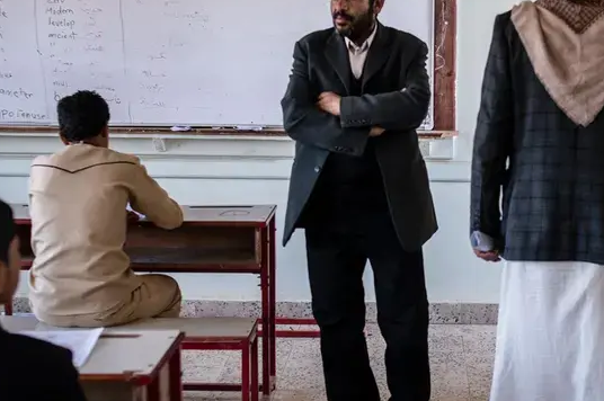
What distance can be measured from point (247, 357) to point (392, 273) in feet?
1.71

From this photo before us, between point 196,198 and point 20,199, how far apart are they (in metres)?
0.81

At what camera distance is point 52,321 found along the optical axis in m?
2.84

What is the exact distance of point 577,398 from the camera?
2347 mm

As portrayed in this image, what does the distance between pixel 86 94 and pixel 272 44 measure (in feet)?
5.98

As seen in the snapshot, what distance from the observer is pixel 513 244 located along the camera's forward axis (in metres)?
2.37

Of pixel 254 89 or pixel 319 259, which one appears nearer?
pixel 319 259

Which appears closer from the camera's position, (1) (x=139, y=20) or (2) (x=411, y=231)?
(2) (x=411, y=231)

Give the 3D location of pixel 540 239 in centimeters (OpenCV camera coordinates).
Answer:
(57, 9, 233)

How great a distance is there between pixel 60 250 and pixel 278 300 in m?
2.01

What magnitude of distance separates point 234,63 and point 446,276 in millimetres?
1386

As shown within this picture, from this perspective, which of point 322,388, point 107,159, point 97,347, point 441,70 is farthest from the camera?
point 441,70

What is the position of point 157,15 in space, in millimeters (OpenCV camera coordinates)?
(-648, -837, 4550)

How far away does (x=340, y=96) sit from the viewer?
3.01 meters

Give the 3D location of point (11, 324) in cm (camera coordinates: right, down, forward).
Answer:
(-67, 29, 241)

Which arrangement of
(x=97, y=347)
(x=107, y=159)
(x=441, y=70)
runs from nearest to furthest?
(x=97, y=347)
(x=107, y=159)
(x=441, y=70)

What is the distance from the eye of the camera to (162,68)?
4.58m

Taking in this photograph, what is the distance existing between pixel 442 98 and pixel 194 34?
116cm

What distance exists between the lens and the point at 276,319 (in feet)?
14.4

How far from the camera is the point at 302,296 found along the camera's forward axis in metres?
4.71

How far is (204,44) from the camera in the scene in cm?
455

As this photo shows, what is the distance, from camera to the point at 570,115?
2271 millimetres
